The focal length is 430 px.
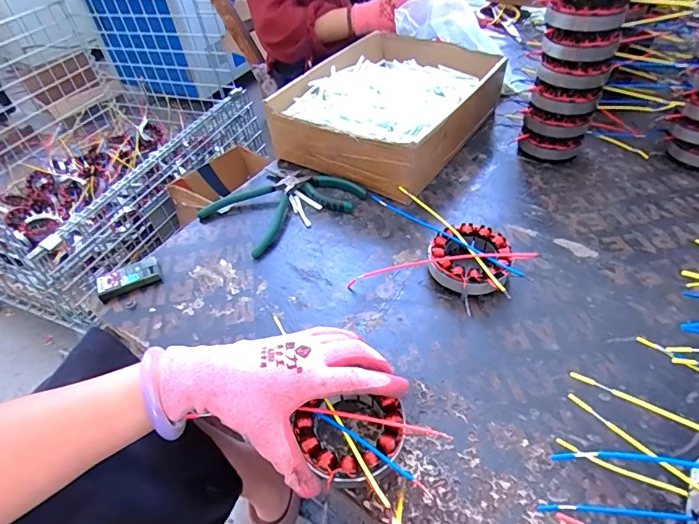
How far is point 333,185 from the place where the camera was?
59.2 cm

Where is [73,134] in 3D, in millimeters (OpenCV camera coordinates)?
(-1074, -497, 1676)

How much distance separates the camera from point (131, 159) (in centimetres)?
141.8

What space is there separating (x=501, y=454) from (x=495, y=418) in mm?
30

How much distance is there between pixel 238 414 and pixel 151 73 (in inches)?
59.79

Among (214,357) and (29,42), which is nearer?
(214,357)

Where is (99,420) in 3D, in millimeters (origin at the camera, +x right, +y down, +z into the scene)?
(-171, 109, 295)

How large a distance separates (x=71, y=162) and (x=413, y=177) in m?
1.334

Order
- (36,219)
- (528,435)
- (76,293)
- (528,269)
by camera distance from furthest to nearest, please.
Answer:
1. (36,219)
2. (76,293)
3. (528,269)
4. (528,435)

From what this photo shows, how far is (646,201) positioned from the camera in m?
0.545

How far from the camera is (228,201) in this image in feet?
1.891

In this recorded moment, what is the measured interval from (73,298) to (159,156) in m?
0.414

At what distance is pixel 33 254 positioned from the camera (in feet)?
2.912

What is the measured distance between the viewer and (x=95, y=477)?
33.1 cm

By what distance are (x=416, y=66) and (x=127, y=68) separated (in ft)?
3.966

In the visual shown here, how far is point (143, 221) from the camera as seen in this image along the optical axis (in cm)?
109.2

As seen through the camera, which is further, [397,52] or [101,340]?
[397,52]

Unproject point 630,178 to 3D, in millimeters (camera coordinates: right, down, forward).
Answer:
(382, -114, 585)

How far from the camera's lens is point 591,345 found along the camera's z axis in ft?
1.321

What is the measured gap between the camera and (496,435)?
35.2 cm

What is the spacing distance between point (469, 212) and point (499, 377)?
0.233 metres

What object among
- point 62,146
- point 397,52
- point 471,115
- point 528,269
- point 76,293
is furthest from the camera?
point 62,146

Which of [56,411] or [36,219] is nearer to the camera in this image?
[56,411]
